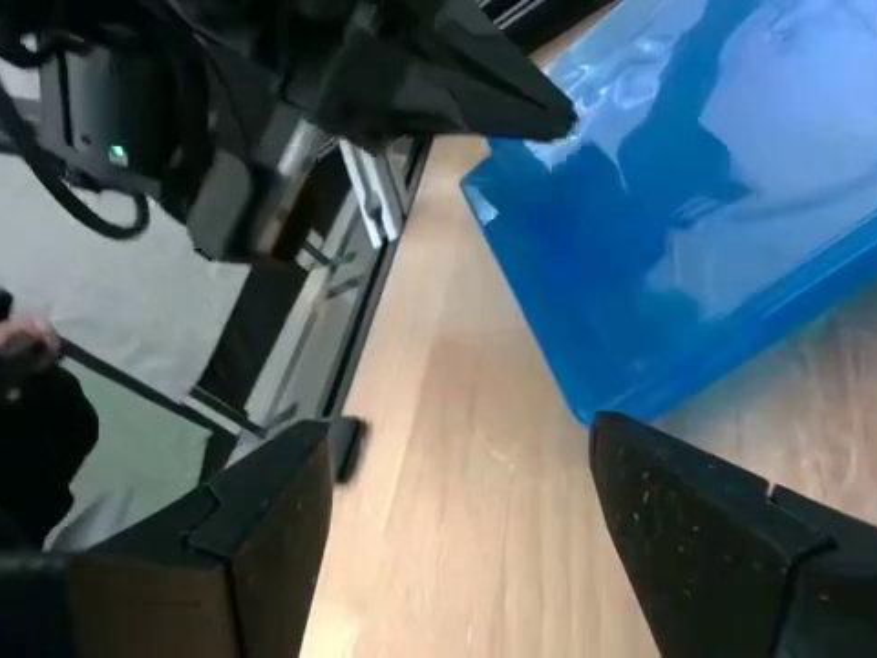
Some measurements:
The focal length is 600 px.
(1) Tell me how to nudge the arm so it's aiming right at the blue case seen at column 768, row 163. Report lengths in centimeters.
Solution: Right by 8.0 centimeters; up by 4.4 centimeters
(2) What's the z-distance of the blue case seen at column 768, row 163 from the camera? Report lengths in centimeters.
Solution: 14.9 centimeters
